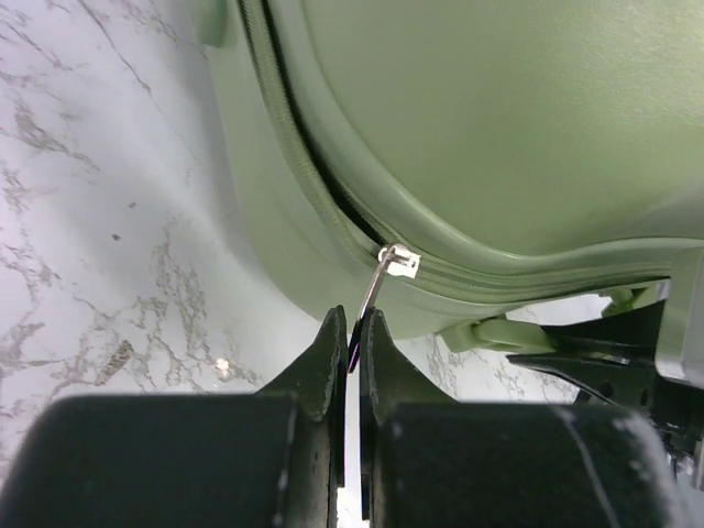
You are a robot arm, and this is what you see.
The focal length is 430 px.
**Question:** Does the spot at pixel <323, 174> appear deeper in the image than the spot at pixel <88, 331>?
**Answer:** no

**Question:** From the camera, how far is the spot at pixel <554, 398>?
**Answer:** Close to 0.422 m.

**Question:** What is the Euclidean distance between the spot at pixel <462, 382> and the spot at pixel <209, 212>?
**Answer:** Looks like 0.242 m.

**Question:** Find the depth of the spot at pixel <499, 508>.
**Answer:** Depth: 0.029 m.

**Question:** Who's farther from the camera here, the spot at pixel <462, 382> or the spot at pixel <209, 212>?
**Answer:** That's the spot at pixel <462, 382>.

